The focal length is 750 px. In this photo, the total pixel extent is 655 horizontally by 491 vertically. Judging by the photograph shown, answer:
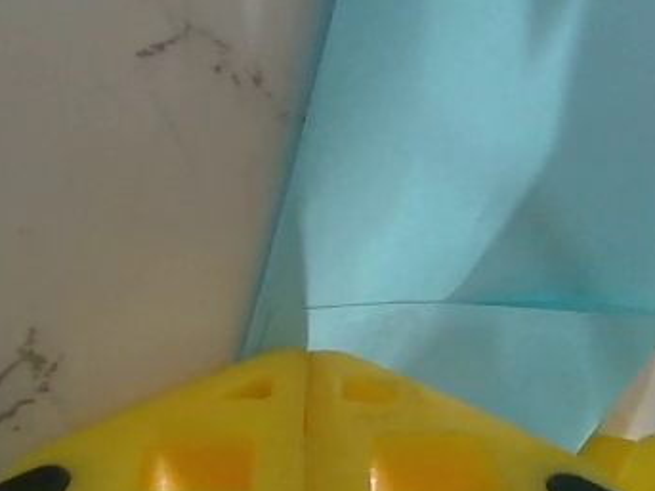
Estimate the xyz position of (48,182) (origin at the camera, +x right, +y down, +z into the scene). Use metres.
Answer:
(-0.026, -0.006, 0.068)

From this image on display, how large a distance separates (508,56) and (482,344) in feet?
0.146

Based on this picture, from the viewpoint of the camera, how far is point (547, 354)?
0.440ft

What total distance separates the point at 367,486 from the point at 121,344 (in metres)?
0.030

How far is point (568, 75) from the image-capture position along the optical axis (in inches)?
4.62

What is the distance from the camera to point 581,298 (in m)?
0.139

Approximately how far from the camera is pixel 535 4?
0.107 metres

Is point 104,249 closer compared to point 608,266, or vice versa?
point 104,249

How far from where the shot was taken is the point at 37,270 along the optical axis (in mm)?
70

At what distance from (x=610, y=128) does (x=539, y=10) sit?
0.105ft

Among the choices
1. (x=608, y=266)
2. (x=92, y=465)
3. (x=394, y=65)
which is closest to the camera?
(x=92, y=465)

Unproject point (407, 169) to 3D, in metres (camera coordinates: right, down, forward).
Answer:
(0.010, -0.010, 0.098)

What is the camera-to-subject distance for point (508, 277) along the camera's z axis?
121 millimetres

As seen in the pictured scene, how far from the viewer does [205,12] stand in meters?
0.073

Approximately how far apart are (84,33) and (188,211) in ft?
0.071

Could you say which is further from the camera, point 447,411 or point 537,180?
point 537,180

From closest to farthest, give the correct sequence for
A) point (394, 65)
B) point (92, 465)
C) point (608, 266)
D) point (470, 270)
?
point (92, 465)
point (394, 65)
point (470, 270)
point (608, 266)

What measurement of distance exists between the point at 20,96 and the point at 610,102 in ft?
0.328

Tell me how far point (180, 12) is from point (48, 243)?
0.084 ft

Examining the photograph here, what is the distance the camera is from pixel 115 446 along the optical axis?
2.72 inches

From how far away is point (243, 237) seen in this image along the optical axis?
8.4cm

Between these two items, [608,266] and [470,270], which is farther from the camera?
[608,266]

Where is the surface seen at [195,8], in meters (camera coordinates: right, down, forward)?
(-0.013, -0.024, 0.072)
